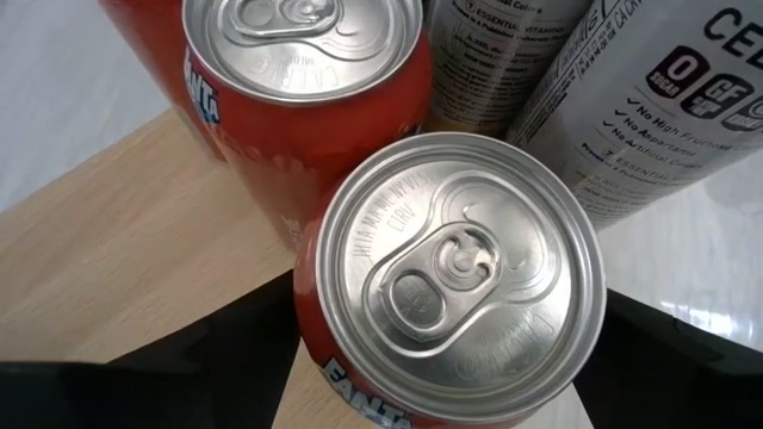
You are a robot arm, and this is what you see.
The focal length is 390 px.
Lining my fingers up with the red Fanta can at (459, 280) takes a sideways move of 0.4 centimeters right.
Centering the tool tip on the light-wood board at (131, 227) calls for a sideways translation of 13.4 centimeters left.
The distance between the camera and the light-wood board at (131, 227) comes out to 18.7 centimeters.
